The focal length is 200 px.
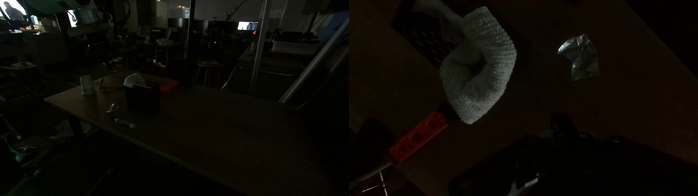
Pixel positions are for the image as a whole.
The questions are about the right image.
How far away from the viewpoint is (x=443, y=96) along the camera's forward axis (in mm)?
415

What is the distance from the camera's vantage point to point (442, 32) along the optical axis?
271 millimetres

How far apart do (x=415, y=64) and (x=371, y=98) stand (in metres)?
0.155

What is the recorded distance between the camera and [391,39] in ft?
1.318

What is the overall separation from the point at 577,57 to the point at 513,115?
0.162 m

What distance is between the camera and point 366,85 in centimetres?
45.1

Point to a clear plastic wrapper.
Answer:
[583,60]

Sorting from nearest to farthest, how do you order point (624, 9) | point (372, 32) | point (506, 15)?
point (624, 9), point (506, 15), point (372, 32)

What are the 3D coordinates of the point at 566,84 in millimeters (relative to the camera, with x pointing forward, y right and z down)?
(352, 74, -25)

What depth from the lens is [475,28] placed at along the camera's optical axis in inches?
8.32

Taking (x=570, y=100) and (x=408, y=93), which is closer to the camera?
(x=570, y=100)

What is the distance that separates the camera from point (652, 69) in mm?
314

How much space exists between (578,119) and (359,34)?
0.475 metres

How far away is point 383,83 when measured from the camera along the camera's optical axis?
0.440 meters

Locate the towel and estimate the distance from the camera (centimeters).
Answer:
[498, 60], 21.9 centimeters

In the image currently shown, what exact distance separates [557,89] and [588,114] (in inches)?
2.77

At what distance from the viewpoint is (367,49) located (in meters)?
0.422

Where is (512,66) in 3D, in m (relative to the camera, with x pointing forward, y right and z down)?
(0.232, -0.014, -0.037)

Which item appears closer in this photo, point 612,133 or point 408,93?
point 612,133
